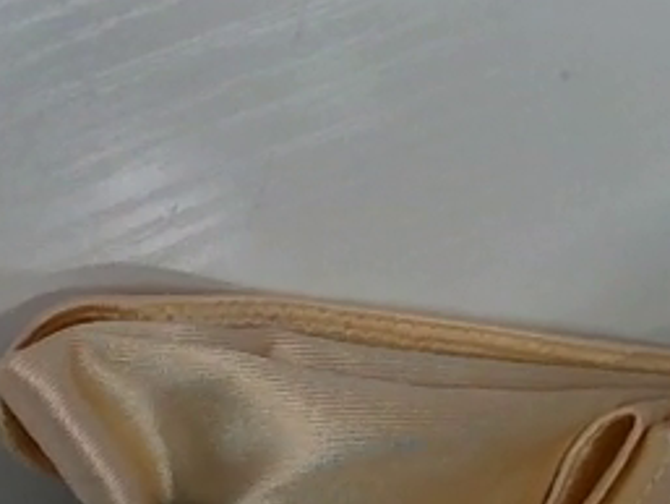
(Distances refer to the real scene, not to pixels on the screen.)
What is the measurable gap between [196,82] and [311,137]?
0.061 feet

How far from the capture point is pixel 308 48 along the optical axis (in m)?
0.139

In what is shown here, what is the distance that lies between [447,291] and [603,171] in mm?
31

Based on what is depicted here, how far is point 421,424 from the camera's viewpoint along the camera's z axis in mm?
164

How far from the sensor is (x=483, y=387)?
0.170m

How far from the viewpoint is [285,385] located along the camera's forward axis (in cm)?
14.8

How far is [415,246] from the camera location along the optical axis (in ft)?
0.517

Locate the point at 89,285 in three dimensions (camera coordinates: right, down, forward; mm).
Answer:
(-32, 4, 133)

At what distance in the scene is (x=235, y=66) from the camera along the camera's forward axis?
135 mm

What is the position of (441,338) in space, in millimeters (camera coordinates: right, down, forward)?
(16, 14, 164)

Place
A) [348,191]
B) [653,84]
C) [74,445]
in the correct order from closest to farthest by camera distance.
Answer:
[74,445]
[348,191]
[653,84]

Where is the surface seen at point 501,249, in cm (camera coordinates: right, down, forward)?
(2.5, 0.0, 16.6)

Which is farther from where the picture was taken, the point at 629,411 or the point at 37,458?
the point at 629,411

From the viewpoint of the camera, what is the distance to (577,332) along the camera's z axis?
18.0 centimetres

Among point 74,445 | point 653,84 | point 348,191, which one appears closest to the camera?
point 74,445

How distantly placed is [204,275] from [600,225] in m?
0.069

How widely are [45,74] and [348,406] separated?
66 millimetres

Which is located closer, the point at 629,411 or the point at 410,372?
the point at 410,372

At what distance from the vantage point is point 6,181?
0.407 feet

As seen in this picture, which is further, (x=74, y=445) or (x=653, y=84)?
(x=653, y=84)

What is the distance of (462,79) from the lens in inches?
6.01

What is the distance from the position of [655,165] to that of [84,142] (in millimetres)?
95

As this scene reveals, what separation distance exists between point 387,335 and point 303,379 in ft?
0.053
